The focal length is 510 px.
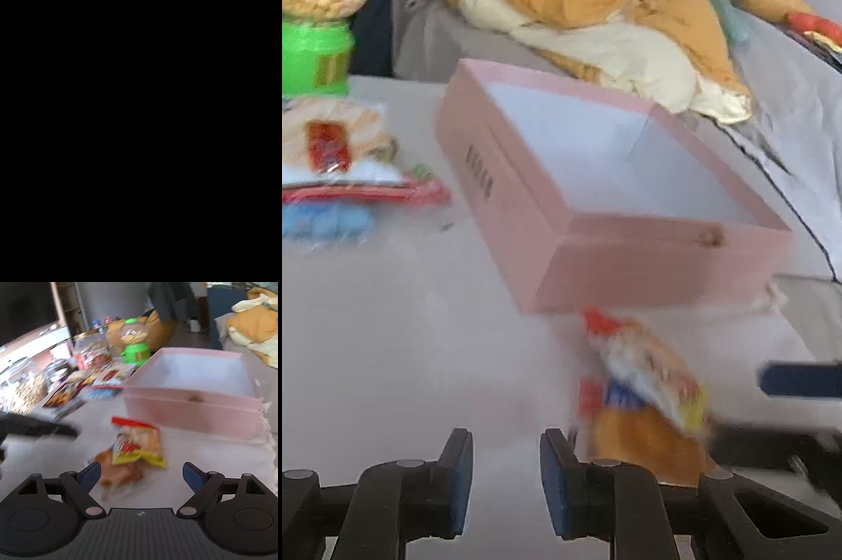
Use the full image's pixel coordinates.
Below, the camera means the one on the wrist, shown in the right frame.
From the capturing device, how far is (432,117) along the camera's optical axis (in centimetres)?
41.0

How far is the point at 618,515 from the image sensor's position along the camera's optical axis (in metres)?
0.080

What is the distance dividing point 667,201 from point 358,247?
0.910ft

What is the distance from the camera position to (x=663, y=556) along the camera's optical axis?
6.7 cm

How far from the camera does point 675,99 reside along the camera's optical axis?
880 mm

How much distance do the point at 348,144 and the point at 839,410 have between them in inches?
14.43

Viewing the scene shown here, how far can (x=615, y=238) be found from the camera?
0.846ft

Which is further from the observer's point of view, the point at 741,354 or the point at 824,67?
the point at 824,67

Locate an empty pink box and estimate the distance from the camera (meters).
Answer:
(612,196), 0.417 meters

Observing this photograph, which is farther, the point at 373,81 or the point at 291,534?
the point at 373,81

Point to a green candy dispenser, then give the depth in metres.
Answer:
(309, 18), 0.321 metres

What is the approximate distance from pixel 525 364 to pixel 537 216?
7.4cm

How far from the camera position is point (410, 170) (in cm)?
32.9

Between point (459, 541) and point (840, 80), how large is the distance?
3.654 ft

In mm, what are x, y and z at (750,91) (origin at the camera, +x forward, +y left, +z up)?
(1095, -452, 448)

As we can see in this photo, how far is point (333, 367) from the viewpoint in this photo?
7.76 inches

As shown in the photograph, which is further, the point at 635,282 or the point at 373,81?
the point at 373,81

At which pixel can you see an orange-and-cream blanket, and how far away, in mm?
[605,5], 944 mm

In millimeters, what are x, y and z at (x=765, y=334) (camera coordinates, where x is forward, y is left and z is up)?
(353, -150, -37)

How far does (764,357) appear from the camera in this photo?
1.088 feet
